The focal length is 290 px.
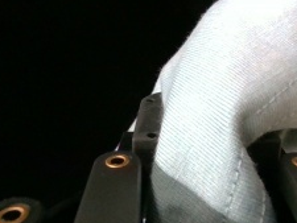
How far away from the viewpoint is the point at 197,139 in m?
0.07

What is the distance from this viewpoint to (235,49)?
0.07 metres

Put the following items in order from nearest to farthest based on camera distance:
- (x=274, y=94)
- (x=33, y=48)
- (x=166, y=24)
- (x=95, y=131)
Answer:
(x=274, y=94), (x=33, y=48), (x=166, y=24), (x=95, y=131)

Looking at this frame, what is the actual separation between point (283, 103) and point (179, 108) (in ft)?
0.08

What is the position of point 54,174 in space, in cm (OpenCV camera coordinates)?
(-32.8, 22.2, 103.0)

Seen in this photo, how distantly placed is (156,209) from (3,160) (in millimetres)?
1003

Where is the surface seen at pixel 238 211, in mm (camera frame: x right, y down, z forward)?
(20, 22, 62)

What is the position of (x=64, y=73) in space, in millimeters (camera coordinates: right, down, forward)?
(-255, -117, 881)

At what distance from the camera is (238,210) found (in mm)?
62

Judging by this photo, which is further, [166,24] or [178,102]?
[166,24]

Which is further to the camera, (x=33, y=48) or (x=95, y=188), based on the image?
(x=33, y=48)

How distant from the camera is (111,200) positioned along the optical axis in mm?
62

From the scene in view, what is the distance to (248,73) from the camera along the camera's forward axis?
0.06 m

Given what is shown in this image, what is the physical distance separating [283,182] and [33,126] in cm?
94.5

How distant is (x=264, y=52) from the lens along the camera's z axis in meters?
0.07

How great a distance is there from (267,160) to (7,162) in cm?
101.6

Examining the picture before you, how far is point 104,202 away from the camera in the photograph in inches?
2.41

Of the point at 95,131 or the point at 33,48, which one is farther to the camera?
the point at 95,131

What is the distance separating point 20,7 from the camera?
76.1cm

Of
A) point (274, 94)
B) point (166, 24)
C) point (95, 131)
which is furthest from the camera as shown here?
point (95, 131)

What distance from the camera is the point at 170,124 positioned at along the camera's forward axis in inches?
2.91

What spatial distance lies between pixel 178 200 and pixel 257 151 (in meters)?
0.03

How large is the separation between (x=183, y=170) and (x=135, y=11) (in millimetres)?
852
